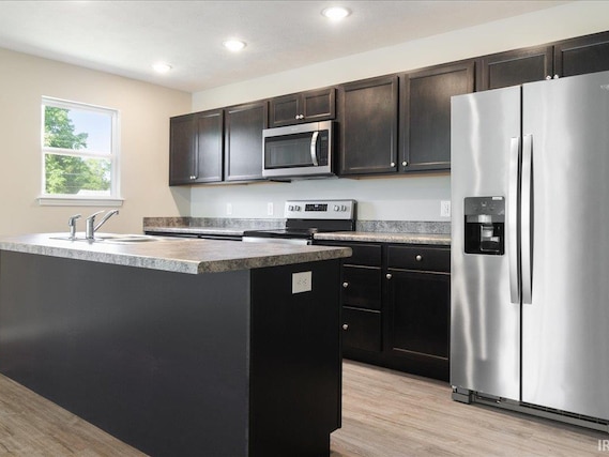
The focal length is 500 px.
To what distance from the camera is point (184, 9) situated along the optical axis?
10.8 ft

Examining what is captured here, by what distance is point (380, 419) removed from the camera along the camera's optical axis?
2576mm

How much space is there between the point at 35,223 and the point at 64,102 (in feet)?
3.75

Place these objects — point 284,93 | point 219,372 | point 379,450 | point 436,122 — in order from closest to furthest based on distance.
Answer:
point 219,372 < point 379,450 < point 436,122 < point 284,93

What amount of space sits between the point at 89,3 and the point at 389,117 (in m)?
2.15

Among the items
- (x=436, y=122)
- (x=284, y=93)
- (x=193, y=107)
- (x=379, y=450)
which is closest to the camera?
(x=379, y=450)

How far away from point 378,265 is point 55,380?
2.08 m

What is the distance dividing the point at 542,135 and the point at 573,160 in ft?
0.64

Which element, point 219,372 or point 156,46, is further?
point 156,46

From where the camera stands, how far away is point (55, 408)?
8.83 feet

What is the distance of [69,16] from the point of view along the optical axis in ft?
11.3

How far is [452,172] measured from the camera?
2.82 metres

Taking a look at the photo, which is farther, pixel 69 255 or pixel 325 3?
pixel 325 3

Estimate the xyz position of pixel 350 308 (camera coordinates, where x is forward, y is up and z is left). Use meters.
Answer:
(3.54, -0.57, -0.33)

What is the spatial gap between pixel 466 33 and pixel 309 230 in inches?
73.6

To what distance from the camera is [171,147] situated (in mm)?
5373

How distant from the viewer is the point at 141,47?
405cm

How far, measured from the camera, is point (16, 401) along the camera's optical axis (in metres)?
2.77

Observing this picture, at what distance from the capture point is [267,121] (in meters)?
4.46

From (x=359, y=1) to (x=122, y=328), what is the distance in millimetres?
2401

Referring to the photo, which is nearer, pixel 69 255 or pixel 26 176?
pixel 69 255

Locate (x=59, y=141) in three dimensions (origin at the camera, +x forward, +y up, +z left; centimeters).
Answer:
(456, 79, 225)

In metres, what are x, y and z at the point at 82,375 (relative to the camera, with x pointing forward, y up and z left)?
(2.55, -0.75, 1.13)
